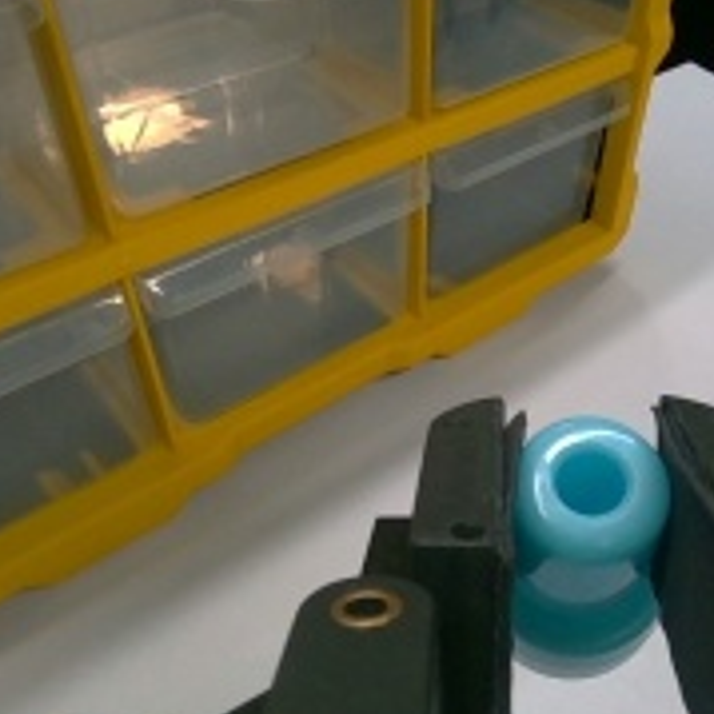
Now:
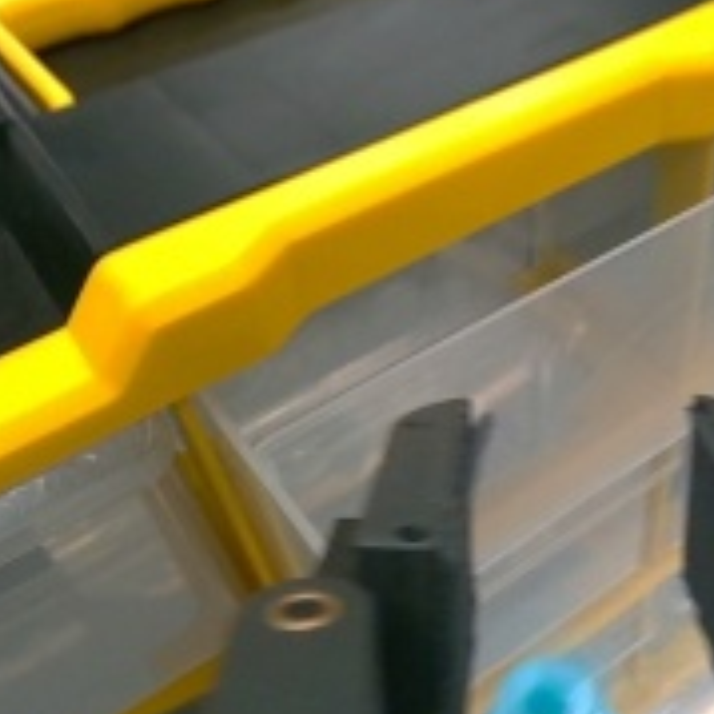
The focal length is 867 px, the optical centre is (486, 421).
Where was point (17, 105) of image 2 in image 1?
out of view
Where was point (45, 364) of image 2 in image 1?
out of view
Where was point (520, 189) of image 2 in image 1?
out of view
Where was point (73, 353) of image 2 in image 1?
out of view
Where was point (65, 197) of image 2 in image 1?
out of view
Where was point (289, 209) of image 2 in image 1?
out of view
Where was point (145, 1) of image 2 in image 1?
out of view
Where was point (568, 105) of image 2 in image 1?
out of view
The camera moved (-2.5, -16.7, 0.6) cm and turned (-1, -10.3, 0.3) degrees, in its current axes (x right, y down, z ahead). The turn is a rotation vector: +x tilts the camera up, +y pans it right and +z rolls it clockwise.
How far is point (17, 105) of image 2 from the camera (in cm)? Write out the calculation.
Match in image 1: out of view, so can't triangulate
Estimated depth ≈ 15.9 cm
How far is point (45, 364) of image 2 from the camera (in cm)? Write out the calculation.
Match in image 1: out of view, so can't triangulate
Estimated depth ≈ 12.0 cm
